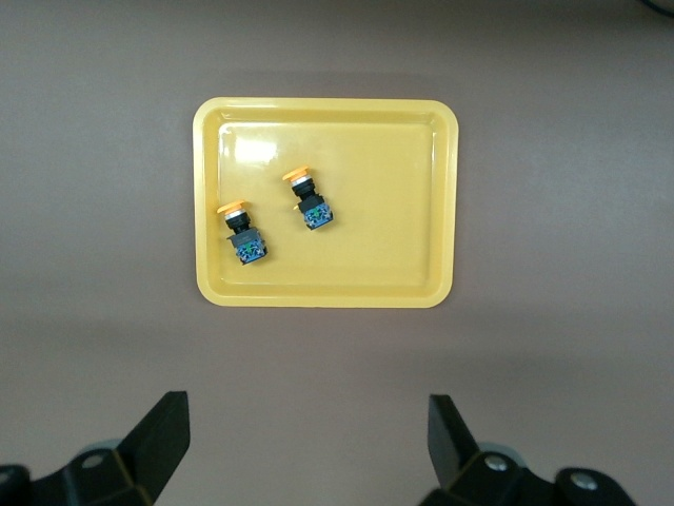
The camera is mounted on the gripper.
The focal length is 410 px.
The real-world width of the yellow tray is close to 34 cm.
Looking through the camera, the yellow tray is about 55 cm away.
